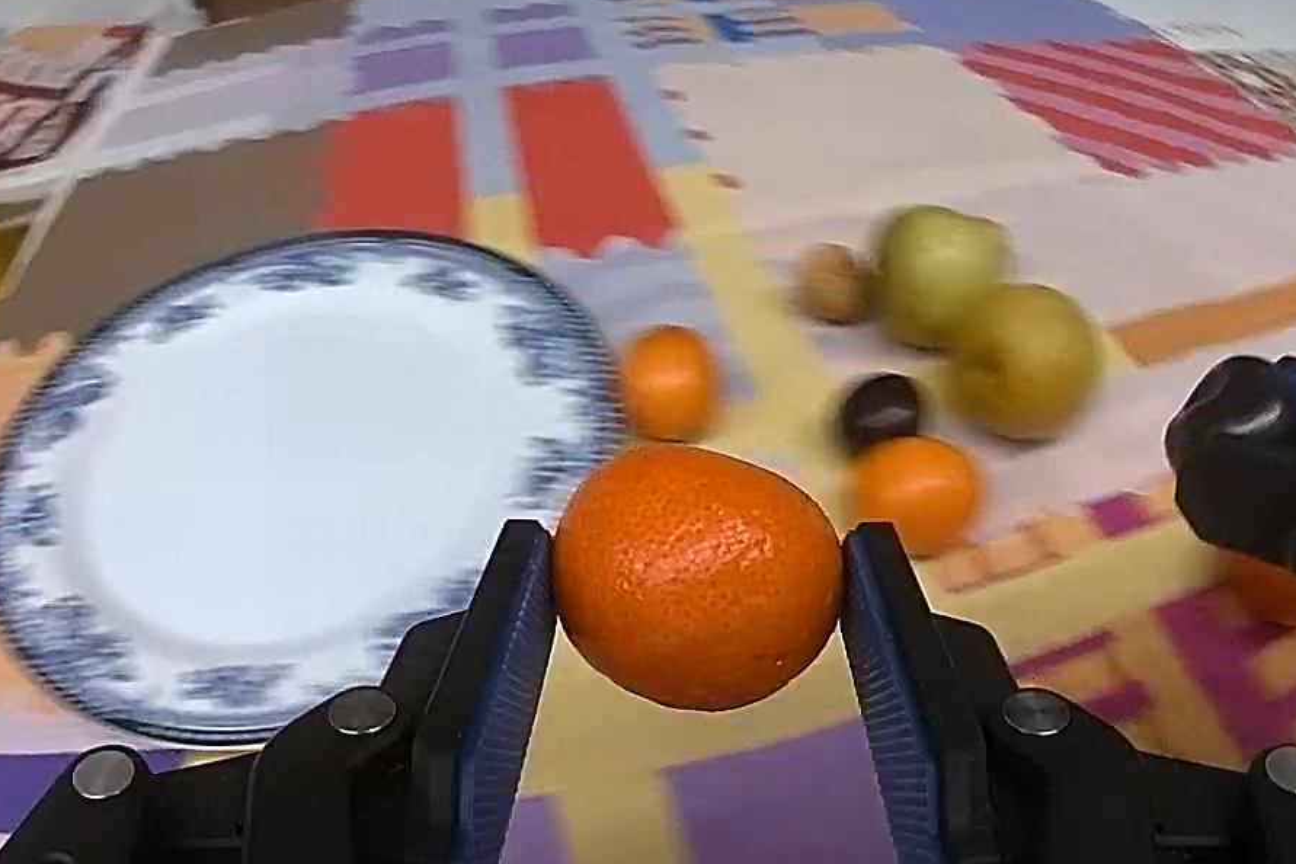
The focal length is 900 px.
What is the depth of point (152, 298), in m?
0.31
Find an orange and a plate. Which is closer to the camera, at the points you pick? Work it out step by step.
Orange: at (694, 566), depth ≈ 10.4 cm
Plate: at (282, 461), depth ≈ 25.8 cm
Comparison: 10.4 < 25.8
Answer: orange
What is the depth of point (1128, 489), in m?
0.25
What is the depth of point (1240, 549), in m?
0.12
